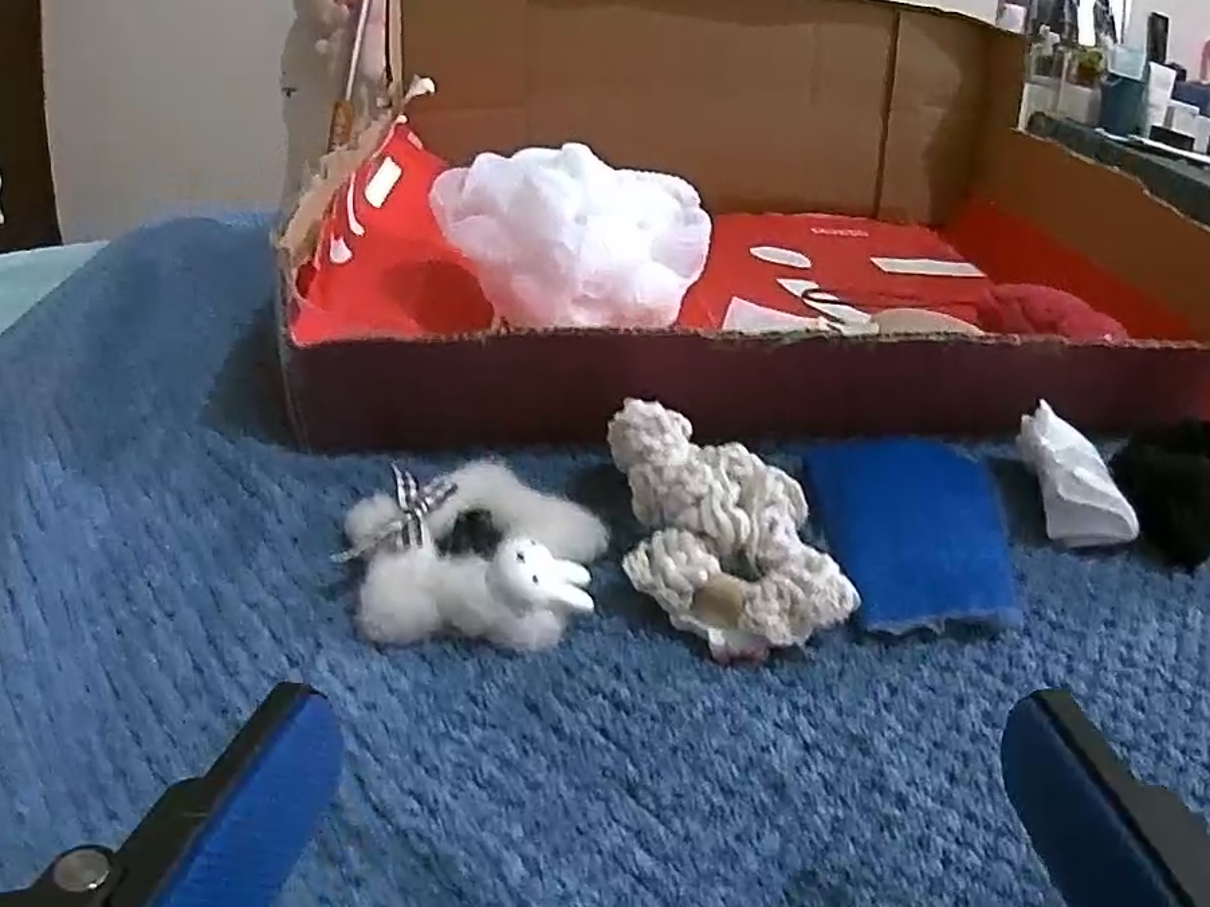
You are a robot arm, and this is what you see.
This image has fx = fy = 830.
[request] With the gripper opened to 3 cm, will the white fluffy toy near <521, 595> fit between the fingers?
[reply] Nope
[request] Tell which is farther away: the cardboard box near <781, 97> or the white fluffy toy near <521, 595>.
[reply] I'd go with the cardboard box.
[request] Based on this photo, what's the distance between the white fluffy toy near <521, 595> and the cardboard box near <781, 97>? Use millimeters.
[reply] Close to 372 mm.
